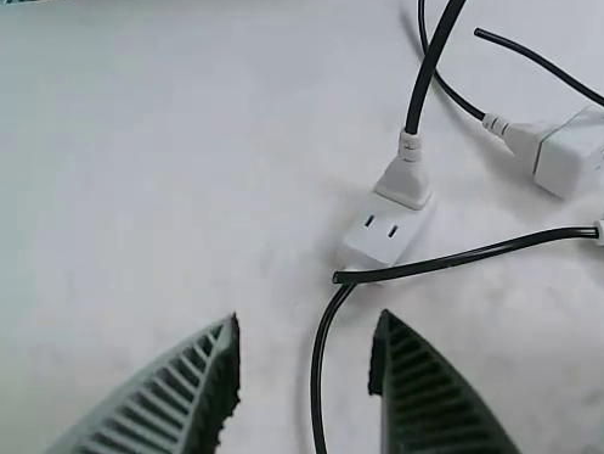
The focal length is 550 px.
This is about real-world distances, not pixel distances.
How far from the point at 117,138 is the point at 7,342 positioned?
0.349 ft

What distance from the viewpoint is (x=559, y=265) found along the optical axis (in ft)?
0.747

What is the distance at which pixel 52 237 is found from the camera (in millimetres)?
240

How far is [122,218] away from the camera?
0.244 metres

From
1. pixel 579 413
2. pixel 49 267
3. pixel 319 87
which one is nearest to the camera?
pixel 579 413

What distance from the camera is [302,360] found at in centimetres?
21.1

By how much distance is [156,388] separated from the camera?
0.095m

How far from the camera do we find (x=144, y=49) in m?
0.292

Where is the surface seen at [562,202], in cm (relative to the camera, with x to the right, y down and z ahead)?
(10.8, -1.0, 24.1)

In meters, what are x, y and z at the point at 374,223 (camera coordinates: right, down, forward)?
(0.030, -0.002, 0.229)

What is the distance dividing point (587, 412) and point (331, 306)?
0.095 m

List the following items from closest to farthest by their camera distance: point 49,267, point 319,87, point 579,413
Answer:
point 579,413
point 49,267
point 319,87

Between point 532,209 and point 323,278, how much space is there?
9.2 cm

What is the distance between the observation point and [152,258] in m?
0.234

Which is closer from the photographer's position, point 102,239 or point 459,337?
point 459,337

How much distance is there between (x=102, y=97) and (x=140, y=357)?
0.139 m

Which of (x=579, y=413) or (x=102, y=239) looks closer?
(x=579, y=413)

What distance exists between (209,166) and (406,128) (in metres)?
0.094

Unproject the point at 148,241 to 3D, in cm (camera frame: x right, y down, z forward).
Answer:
(-6.7, 0.6, 23.7)

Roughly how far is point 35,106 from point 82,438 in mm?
238

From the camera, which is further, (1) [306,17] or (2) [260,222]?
(1) [306,17]

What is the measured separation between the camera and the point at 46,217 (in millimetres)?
245

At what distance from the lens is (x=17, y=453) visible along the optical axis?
19.7cm
